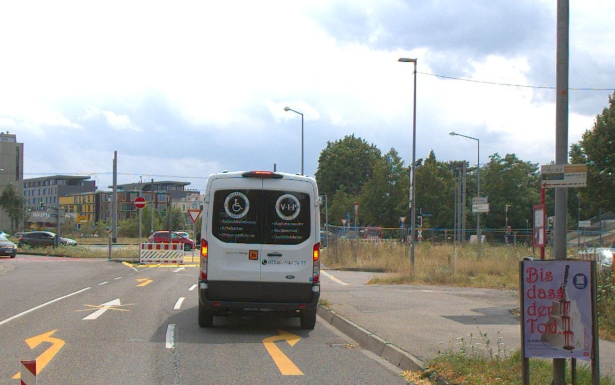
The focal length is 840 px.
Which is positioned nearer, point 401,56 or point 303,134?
point 401,56

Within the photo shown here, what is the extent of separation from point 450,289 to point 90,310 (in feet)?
33.0

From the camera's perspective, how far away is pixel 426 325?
13478 mm

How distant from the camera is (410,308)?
1644 centimetres

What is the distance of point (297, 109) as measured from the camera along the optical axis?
6021 centimetres

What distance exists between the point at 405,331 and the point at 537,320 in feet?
17.0

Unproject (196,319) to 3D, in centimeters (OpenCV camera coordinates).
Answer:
(-203, 221, 1527)

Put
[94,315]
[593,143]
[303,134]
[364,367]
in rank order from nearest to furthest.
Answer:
1. [364,367]
2. [94,315]
3. [303,134]
4. [593,143]

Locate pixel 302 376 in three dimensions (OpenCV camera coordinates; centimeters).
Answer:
(-6, 197, 941)

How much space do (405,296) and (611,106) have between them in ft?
181

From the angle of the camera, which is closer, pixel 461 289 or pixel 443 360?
pixel 443 360

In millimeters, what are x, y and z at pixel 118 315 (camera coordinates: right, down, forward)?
(-3593, 2216, 15879)

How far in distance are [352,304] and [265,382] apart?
840 cm

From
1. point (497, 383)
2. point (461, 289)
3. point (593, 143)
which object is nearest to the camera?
point (497, 383)

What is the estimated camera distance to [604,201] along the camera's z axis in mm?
68072

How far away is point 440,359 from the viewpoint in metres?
9.47

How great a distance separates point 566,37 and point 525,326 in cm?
253

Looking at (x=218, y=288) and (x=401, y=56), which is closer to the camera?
(x=218, y=288)

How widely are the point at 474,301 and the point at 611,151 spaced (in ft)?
185

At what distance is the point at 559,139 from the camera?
782cm

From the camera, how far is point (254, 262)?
12955 millimetres

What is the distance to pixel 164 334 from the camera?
42.3 feet

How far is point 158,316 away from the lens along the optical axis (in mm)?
15568
